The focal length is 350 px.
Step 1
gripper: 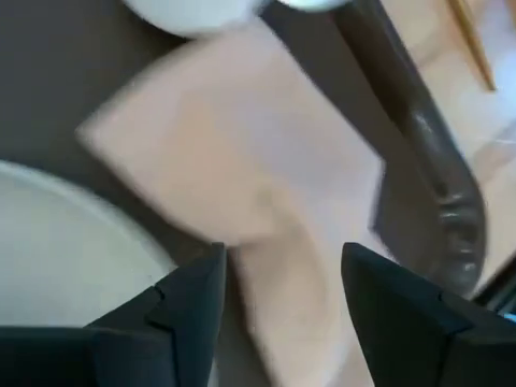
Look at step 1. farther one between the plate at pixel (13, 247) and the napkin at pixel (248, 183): the napkin
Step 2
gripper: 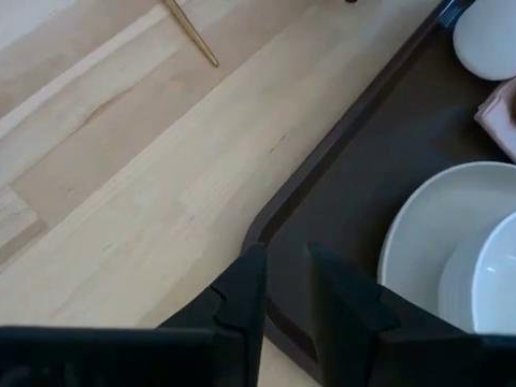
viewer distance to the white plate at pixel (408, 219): 11 inches
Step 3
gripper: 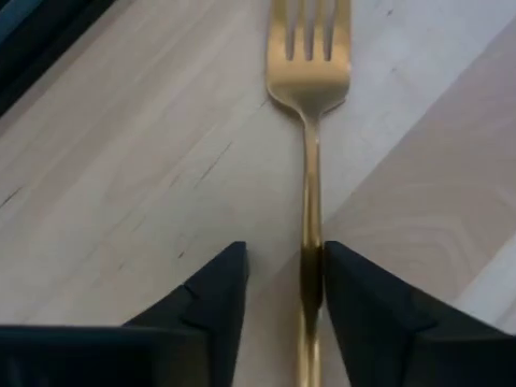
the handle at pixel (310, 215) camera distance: 4 inches
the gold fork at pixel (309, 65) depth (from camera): 4 inches
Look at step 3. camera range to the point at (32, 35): 4 inches
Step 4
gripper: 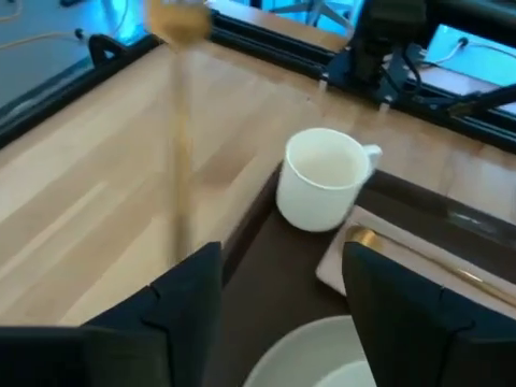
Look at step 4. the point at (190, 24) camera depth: 6 inches
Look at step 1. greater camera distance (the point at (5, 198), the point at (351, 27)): the point at (351, 27)
